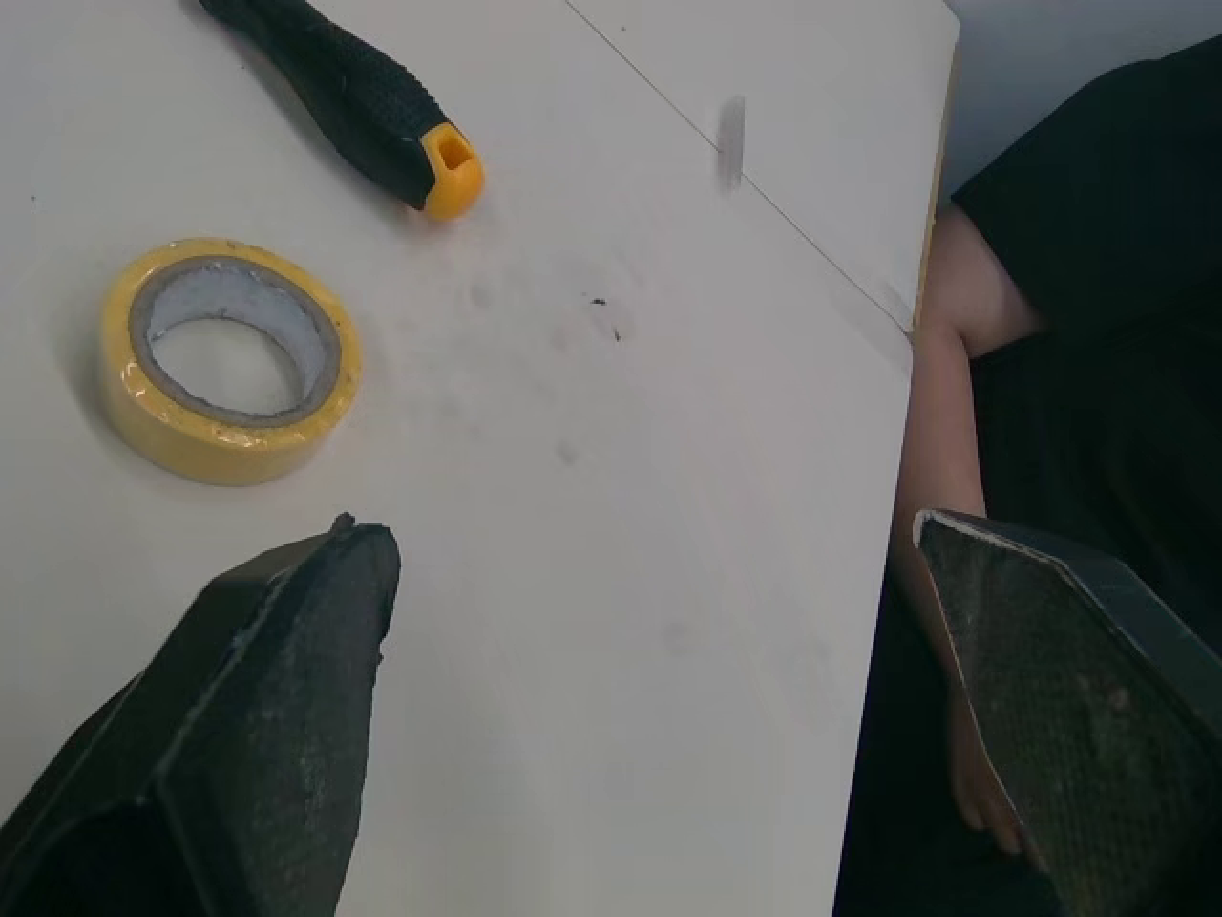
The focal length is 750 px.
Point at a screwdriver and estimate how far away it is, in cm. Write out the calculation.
Pixel: (384, 123)
Edges: (316, 121), (384, 54)
Size in the image = sqrt((384 - 316)^2 + (121 - 54)^2) = 95 px
Actual size ≈ 2.5 cm
Distance = focal length * actual size / size in the image = 750 * 2.5 / 95 = 19.7 cm
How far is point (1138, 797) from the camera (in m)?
0.061
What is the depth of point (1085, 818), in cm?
6.7
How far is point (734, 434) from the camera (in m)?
0.226
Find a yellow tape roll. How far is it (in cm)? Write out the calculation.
Pixel: (197, 277)
Edges: (169, 469), (275, 257)
Size in the image = sqrt((275 - 169)^2 + (469 - 257)^2) = 237 px
Actual size ≈ 4.7 cm
Distance = focal length * actual size / size in the image = 750 * 4.7 / 237 = 14.9 cm
